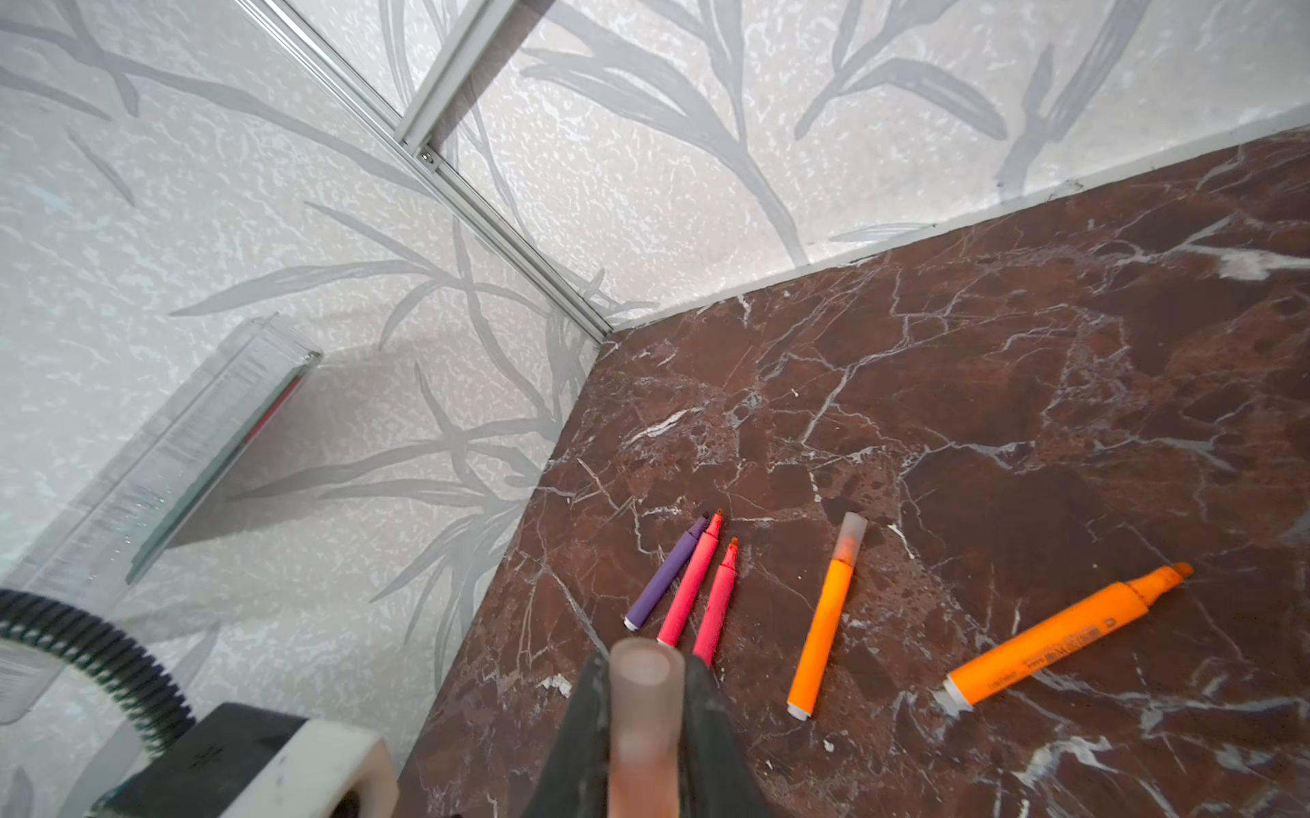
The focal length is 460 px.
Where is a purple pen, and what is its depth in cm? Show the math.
Location: (679, 555)
Edges: (628, 628), (707, 516)
Apparent size = √((707 - 628)² + (628 - 516)²) = 137 px
Actual size ≈ 11.9 cm
Distance = focal length × actual size / apparent size = 460 × 11.9 / 137 = 40.0 cm
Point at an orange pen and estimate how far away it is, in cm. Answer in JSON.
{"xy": [821, 637], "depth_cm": 30.8}
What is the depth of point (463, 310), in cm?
70.2
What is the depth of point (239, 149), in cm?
53.5
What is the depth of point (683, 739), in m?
0.069
